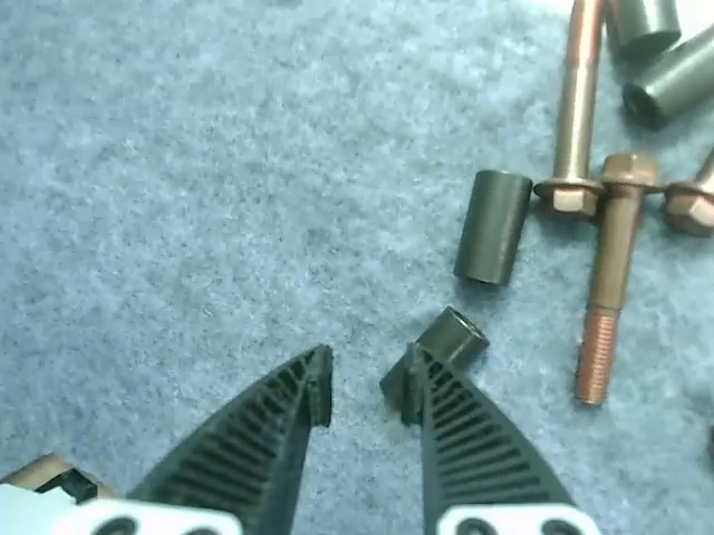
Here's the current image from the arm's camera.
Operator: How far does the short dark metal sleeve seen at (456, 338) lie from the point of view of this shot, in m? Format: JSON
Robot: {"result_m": 0.150}
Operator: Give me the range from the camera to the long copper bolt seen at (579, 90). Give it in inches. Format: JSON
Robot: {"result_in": 5.9}
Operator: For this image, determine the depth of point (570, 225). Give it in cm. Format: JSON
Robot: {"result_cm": 15.7}
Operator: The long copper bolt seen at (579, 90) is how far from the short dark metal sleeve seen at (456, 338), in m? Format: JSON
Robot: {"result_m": 0.082}
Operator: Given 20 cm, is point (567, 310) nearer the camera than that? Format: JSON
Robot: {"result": true}
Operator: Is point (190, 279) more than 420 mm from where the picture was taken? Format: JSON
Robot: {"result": false}
